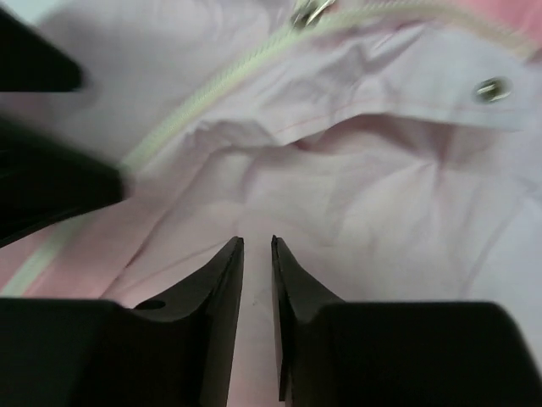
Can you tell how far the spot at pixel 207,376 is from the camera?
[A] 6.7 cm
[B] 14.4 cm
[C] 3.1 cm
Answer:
[A]
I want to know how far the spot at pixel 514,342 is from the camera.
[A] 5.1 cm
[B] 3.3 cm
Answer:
[B]
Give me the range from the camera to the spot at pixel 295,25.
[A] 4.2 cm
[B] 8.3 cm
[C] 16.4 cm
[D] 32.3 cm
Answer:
[C]
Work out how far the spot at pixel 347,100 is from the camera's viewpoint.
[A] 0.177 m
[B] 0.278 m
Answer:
[A]
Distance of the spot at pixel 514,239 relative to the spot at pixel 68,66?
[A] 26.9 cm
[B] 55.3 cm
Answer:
[A]
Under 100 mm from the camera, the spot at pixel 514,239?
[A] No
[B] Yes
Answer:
[A]
